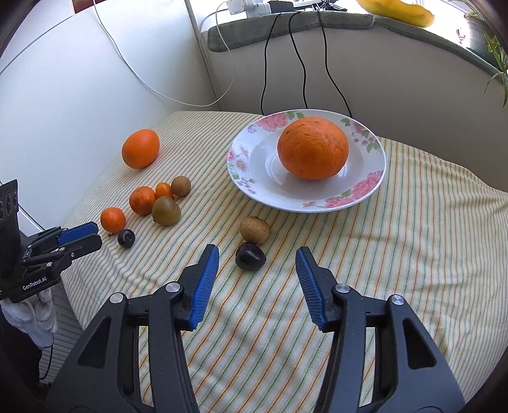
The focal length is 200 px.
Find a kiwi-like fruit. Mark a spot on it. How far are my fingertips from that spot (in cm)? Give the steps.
Where the fingertips would meet: pixel (256, 254), depth ≈ 12.9 cm
Kiwi-like fruit: pixel (254, 229), depth ≈ 16.3 cm
Ahead = object depth − fingertip depth = 16.3 − 12.9 = 3.4 cm
Right of the fingertips ≈ -0.1 cm
Down from the fingertips ≈ -1.2 cm
Distance = √(ahead² + right² + down²) = √(3.4² + (-0.1)² + (-1.2)²) = 3.6 cm
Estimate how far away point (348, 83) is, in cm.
32.1
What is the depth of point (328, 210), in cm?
14.6
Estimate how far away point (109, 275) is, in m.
0.176
